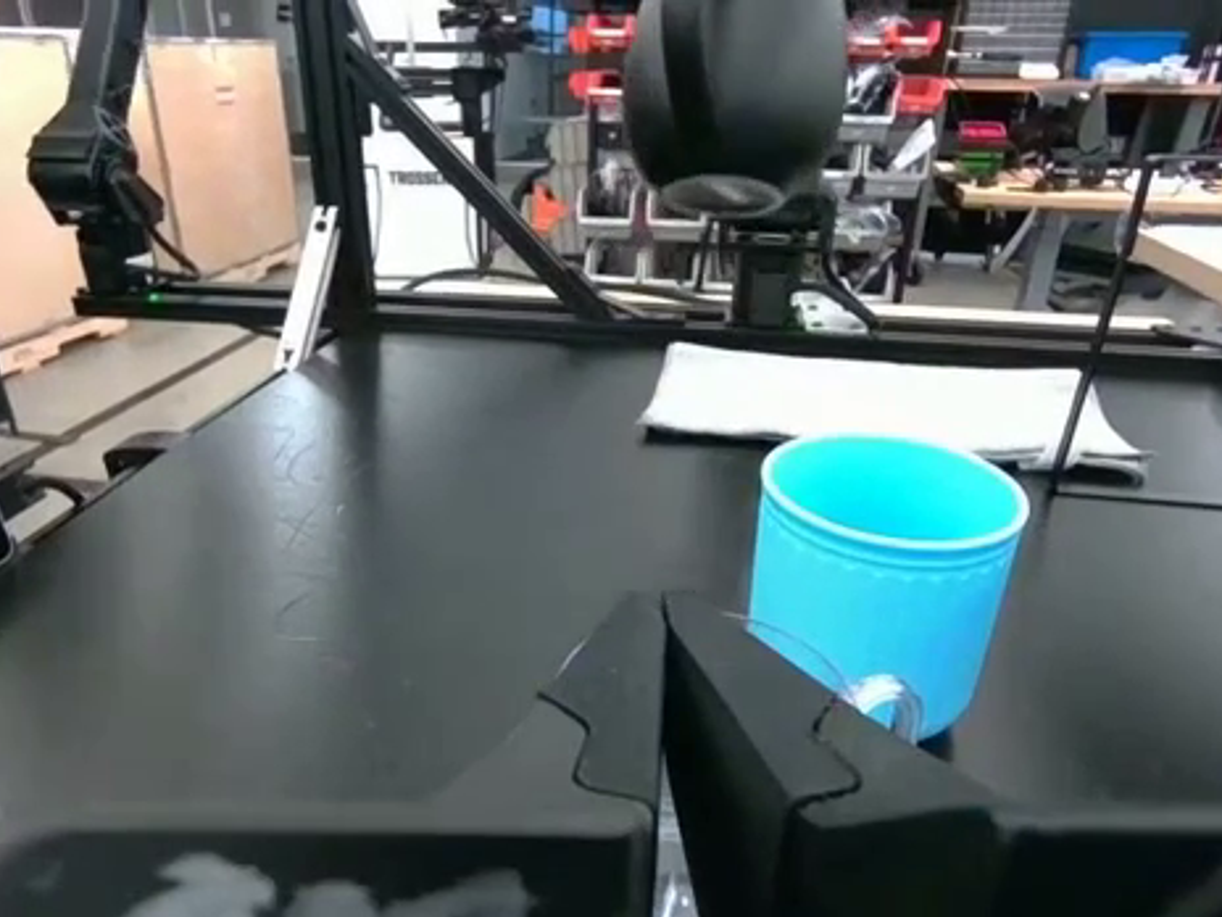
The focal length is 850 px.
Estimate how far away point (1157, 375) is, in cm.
65.7
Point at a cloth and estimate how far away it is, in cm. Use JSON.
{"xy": [730, 393], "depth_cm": 60.1}
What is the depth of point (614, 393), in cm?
62.3
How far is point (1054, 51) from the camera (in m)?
3.522
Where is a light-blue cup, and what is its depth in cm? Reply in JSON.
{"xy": [894, 515], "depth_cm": 32.8}
